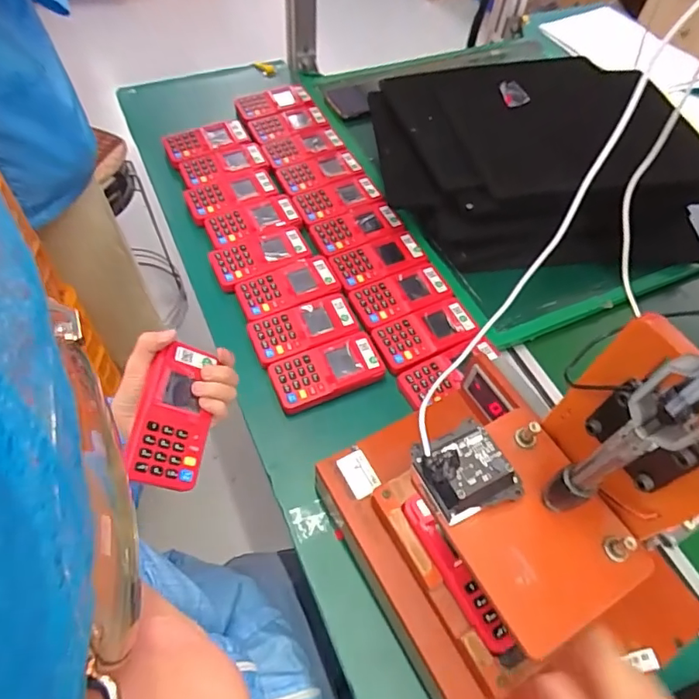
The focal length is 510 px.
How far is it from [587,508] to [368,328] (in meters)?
0.317

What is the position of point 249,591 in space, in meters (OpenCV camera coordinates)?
(-0.110, 0.266, 0.562)

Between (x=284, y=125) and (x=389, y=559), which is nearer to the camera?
(x=389, y=559)

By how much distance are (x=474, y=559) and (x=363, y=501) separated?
0.131 meters

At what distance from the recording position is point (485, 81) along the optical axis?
0.742 m

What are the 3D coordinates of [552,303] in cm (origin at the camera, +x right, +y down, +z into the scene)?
(25.5, -5.8, 64.1)

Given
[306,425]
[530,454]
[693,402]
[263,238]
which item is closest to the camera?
[693,402]

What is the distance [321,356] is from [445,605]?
0.284 m

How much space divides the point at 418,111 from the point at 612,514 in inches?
24.71

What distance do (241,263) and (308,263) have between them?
0.277 feet

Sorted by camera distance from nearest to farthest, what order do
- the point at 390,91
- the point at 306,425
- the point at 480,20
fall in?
the point at 306,425
the point at 390,91
the point at 480,20

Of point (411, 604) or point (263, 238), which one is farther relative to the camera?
point (263, 238)

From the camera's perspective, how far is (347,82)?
2.832ft

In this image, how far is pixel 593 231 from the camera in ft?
2.128

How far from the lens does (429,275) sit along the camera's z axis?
64.3 centimetres

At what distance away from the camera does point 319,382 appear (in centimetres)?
55.5

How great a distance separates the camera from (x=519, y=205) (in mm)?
605

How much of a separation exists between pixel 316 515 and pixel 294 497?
0.099 ft

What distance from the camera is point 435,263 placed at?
2.174 feet

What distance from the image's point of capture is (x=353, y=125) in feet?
2.700

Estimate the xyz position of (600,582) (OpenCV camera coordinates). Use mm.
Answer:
(162, 150, 328)

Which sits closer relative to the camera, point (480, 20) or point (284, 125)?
point (284, 125)

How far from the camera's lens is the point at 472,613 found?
0.373 metres
